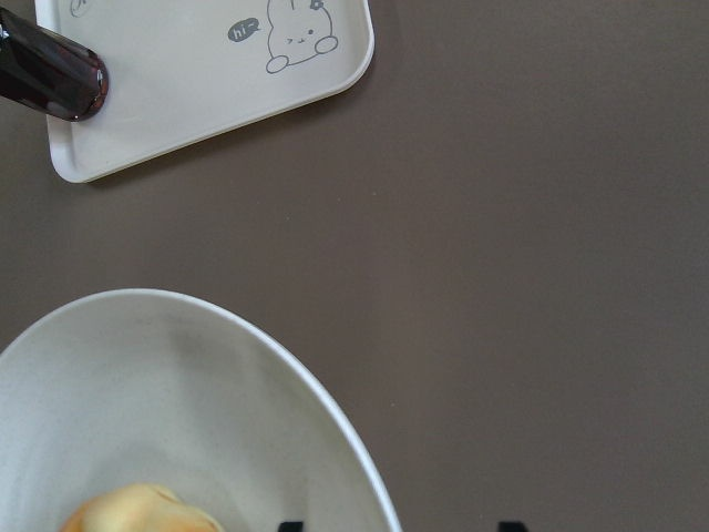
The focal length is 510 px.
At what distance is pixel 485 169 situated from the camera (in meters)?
0.328

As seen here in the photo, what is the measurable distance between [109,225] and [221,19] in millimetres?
195

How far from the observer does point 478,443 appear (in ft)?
1.054

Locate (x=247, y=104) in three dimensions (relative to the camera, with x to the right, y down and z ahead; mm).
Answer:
(-83, -122, 392)

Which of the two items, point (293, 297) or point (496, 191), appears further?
point (293, 297)

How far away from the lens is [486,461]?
0.319m

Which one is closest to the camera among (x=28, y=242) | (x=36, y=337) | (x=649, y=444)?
(x=36, y=337)

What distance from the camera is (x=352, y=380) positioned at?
0.353 meters

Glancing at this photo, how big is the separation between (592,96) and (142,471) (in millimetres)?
312

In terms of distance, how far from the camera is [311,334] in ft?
1.200

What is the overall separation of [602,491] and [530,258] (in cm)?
14.1

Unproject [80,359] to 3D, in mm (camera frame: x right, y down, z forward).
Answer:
(-109, 38, 203)

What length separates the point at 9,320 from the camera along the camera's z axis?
1.562 feet

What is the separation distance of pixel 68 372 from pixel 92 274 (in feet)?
0.872

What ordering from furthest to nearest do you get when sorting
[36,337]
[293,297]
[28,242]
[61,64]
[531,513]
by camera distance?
[28,242], [61,64], [293,297], [531,513], [36,337]

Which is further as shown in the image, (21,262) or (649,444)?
(21,262)

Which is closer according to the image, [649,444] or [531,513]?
[649,444]

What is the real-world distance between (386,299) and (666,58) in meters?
0.220

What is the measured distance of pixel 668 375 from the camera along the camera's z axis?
0.286 metres

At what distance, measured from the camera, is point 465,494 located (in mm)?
322

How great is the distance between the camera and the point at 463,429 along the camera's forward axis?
1.066ft

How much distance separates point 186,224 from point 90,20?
0.219 m

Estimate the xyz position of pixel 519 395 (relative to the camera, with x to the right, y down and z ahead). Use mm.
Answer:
(100, 80, 314)
